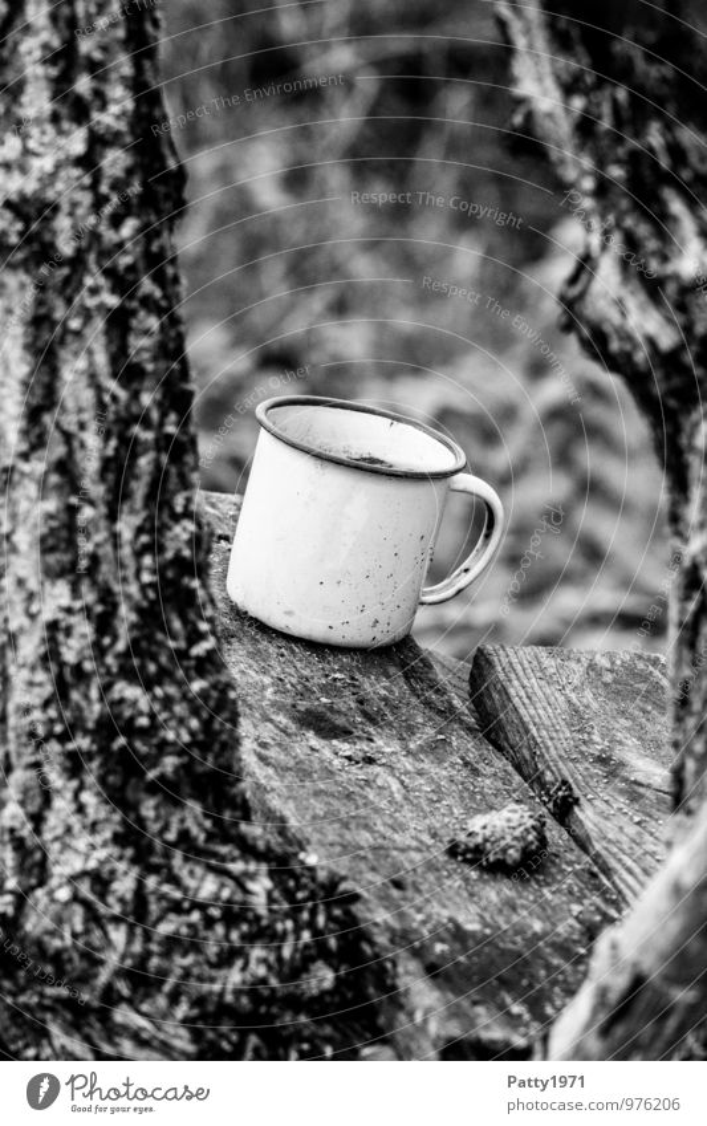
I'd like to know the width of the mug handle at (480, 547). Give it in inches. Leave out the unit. 1.2
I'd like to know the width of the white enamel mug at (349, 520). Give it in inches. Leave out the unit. 3.7
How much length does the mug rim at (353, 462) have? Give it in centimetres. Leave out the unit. 8.6
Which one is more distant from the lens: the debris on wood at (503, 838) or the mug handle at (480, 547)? mug handle
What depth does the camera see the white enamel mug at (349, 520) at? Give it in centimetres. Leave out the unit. 65.8
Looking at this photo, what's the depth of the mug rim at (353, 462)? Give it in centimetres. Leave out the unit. 64.9
